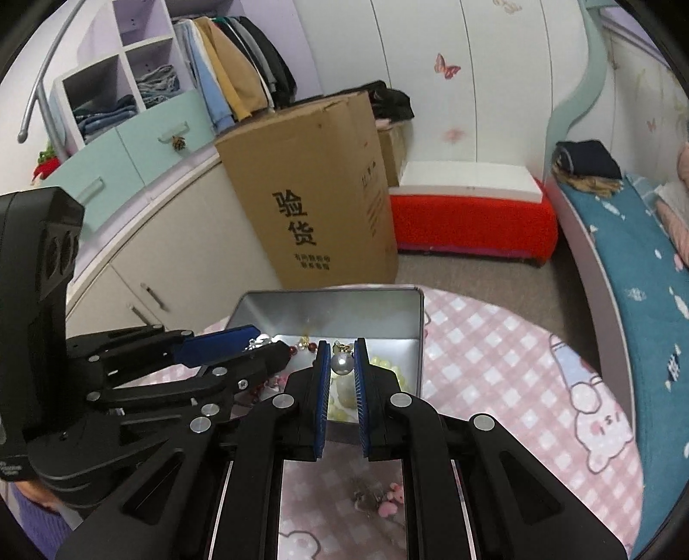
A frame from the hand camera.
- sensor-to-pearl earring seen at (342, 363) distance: 12.5 centimeters.
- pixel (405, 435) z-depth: 6.4 centimeters.
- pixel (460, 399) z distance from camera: 17.5 centimeters.
